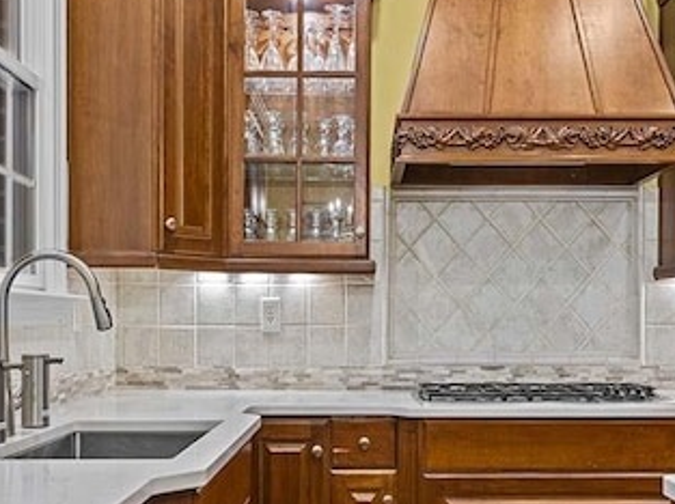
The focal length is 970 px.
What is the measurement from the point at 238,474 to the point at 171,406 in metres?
0.76

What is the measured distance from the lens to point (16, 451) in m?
2.05

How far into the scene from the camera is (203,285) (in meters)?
3.65

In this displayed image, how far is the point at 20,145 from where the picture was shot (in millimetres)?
3013

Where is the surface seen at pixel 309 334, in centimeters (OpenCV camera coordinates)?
(-10, 31, 364)

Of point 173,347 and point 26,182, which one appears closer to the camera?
point 26,182

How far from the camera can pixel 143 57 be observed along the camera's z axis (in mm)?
3197

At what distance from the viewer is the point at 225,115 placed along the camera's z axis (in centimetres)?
338

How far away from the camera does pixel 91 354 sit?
3.32m

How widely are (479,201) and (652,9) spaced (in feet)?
3.34

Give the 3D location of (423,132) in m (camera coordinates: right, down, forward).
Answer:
(0.27, -0.37, 3.06)

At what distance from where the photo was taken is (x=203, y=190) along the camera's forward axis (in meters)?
3.29

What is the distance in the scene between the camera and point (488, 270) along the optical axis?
369 centimetres

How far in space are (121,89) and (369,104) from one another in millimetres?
850

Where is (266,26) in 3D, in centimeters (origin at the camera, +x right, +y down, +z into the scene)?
(-24, -77, 347)

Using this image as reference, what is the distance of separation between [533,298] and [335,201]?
2.83 feet

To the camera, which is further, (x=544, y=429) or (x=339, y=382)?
(x=339, y=382)

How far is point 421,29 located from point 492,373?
1.28 metres

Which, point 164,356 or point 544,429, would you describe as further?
point 164,356

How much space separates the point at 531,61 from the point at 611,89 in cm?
27

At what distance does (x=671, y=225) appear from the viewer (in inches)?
139
